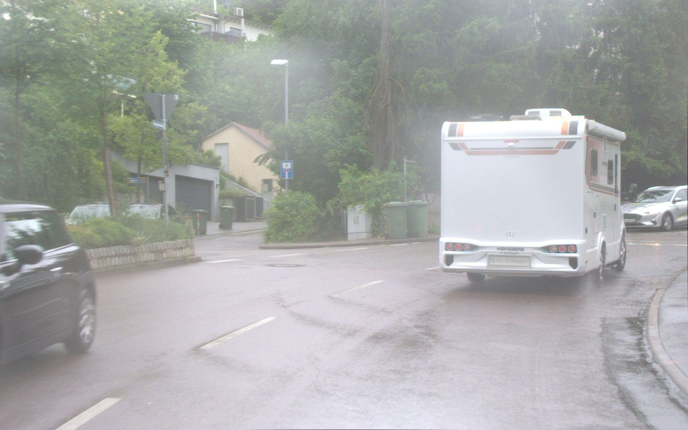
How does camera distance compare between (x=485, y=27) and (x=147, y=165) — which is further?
(x=147, y=165)

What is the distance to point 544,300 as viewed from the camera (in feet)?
58.3

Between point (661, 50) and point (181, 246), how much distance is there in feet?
93.6

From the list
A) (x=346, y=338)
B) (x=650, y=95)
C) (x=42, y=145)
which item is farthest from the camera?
(x=650, y=95)

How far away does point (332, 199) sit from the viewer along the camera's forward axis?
42.3m

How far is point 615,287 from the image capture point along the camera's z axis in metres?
20.5

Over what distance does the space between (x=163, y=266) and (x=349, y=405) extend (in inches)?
562

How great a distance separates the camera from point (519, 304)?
682 inches

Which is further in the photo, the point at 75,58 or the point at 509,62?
the point at 509,62

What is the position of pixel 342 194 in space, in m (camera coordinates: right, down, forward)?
(0.02, -0.57, 42.11)

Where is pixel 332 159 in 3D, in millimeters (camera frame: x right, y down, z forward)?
(-313, -1665, 40229)

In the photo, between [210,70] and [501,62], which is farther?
[210,70]

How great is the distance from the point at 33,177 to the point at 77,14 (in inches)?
741

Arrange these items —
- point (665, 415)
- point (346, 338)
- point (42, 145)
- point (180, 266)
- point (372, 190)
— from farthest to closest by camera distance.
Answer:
point (42, 145) > point (372, 190) > point (180, 266) > point (346, 338) > point (665, 415)

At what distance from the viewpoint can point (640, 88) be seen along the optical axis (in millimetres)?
48581

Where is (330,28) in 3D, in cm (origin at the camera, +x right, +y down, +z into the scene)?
(-56, -890, 6043)

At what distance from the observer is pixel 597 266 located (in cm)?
1743

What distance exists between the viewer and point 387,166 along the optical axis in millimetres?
38246

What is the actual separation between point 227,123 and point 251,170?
3346 millimetres

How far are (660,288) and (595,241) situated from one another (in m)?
2.96

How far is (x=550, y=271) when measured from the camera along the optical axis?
17.5 meters

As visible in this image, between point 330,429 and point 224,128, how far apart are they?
6974 centimetres

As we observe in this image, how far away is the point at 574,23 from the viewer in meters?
42.6
